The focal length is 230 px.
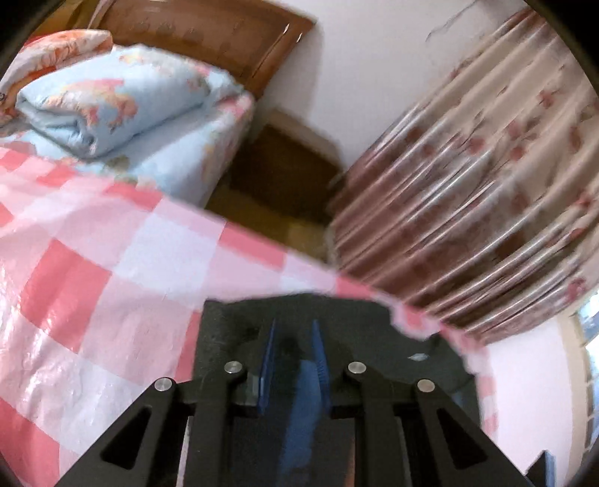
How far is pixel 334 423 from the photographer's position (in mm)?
110

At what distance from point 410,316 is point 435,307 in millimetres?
377

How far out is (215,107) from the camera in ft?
2.255

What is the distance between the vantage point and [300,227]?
126.5cm

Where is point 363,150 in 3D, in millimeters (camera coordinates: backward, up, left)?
(-1268, 675, -425)

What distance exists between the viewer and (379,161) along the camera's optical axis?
1.063m

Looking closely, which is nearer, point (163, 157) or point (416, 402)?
point (416, 402)

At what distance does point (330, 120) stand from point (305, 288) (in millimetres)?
1295

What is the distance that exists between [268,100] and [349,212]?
795mm

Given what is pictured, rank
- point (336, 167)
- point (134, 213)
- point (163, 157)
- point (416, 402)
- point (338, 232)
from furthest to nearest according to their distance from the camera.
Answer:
point (338, 232), point (336, 167), point (163, 157), point (134, 213), point (416, 402)

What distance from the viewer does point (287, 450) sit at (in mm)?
90

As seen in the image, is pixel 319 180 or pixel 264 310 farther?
pixel 319 180

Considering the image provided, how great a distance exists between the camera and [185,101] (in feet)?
1.636

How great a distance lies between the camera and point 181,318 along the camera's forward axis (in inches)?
4.46

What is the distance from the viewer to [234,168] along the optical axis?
1.090 metres

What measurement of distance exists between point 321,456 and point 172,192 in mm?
506

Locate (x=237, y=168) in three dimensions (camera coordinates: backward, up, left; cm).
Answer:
(-109.1, 46.6, 29.5)
